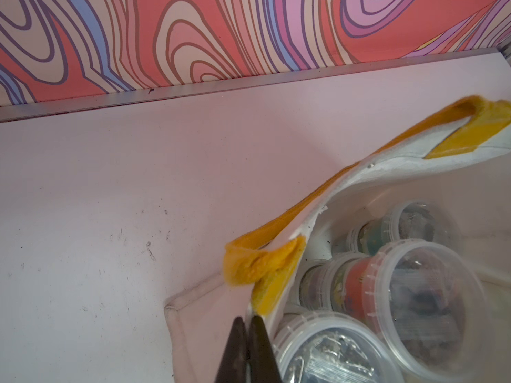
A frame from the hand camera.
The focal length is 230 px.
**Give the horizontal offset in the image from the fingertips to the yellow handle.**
right by 0.6 cm

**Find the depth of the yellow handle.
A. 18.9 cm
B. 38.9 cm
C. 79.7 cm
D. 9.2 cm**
D

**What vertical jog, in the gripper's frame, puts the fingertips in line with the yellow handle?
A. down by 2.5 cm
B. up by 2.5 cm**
B

